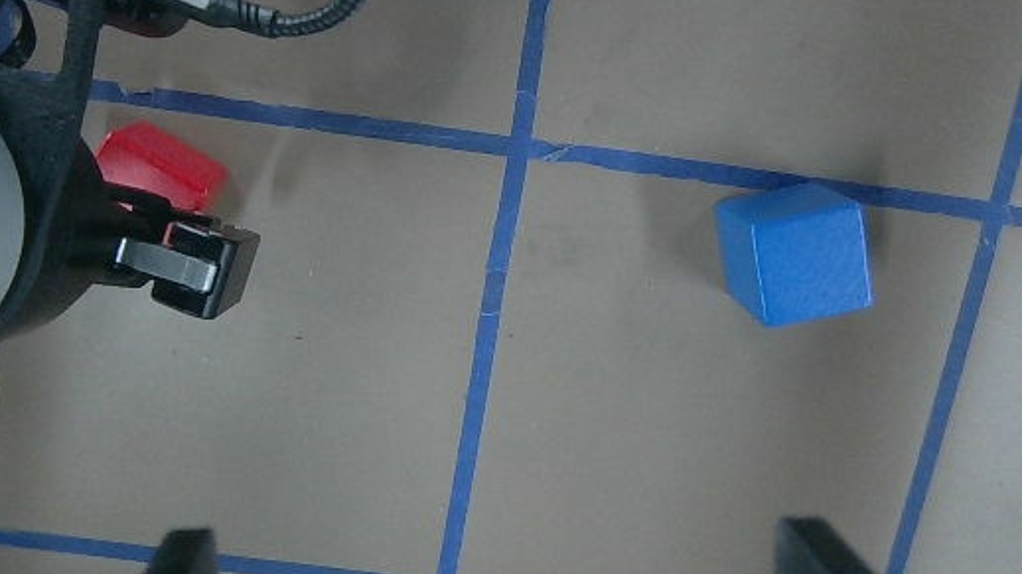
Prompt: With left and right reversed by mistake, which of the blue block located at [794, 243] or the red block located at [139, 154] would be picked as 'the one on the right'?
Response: the red block

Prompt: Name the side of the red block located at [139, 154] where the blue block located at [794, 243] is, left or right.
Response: right

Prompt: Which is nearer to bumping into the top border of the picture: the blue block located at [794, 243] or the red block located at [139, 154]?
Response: the red block

